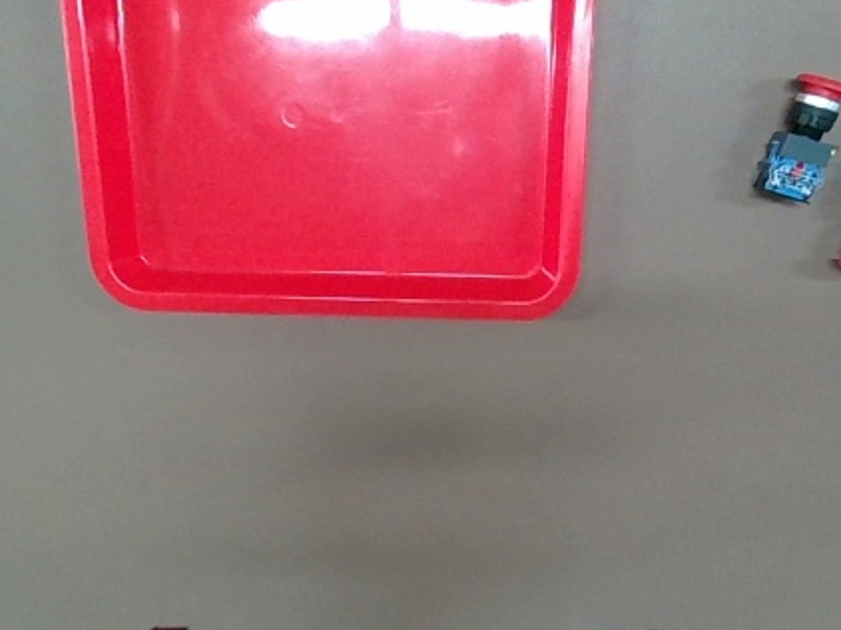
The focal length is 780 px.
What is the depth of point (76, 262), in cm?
54.6
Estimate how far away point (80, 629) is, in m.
0.630
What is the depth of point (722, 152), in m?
0.527
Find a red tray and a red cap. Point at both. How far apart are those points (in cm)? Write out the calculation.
Red tray: at (329, 82), depth ≈ 51.2 cm
Red cap: at (820, 86), depth ≈ 48.8 cm
Difference in the image plane ≈ 31.6 cm
Depth difference = 51.2 - 48.8 = 2.4 cm
Distance = sqrt(difference in the image plane^2 + depth difference^2) = sqrt(31.6^2 + 2.4^2) = 31.7 cm
